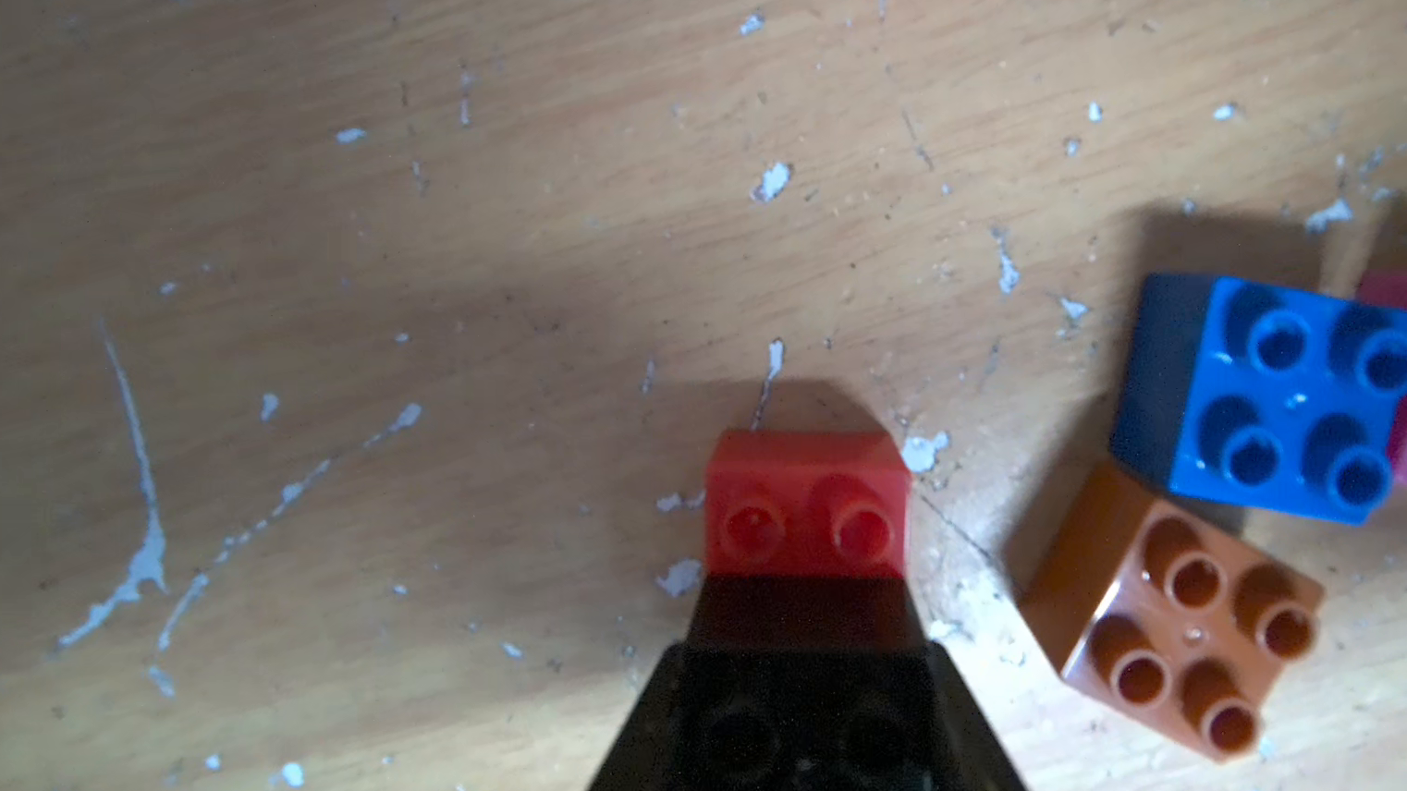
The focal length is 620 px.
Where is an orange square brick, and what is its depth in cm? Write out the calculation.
Position in the image: (1168, 619)
Edges: (1114, 708), (1219, 531)
Size in the image = sqrt((1219 - 1114)^2 + (708 - 531)^2) = 206 px
Actual size: about 3.0 cm
Depth = focal length * actual size / size in the image = 620 * 3.0 / 206 = 9.0 cm
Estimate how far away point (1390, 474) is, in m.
0.089
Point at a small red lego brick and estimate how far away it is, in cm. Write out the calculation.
Position in the image: (804, 507)
Edges: (705, 501), (906, 505)
Size in the image = sqrt((906 - 705)^2 + (505 - 501)^2) = 201 px
Actual size: about 3.1 cm
Depth = focal length * actual size / size in the image = 620 * 3.1 / 201 = 9.6 cm
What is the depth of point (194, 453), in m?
0.110
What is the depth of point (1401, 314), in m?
0.090
